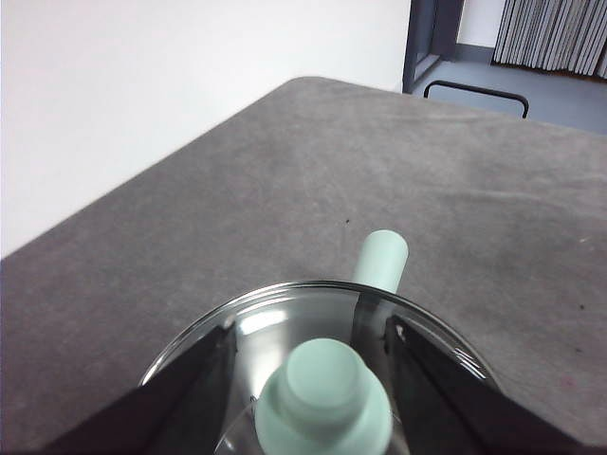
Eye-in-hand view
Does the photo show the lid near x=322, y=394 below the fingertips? Yes.
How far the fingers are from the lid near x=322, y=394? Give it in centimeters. 3.0 cm.
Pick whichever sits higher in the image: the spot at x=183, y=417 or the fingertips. The fingertips.
